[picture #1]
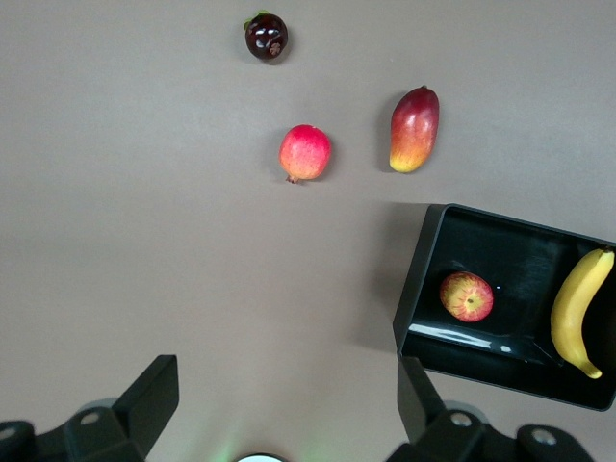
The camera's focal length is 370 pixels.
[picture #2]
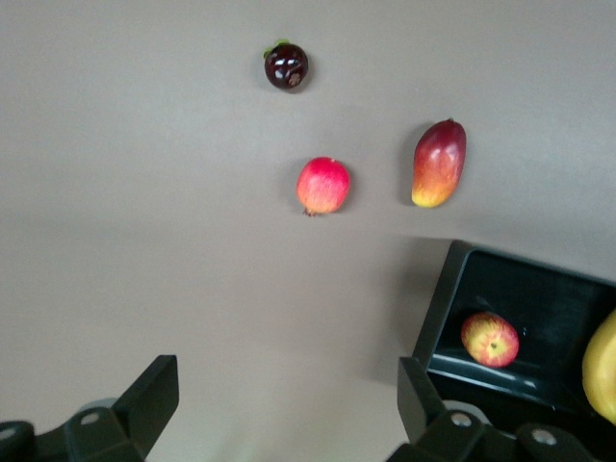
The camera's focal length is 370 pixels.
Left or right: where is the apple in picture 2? Right
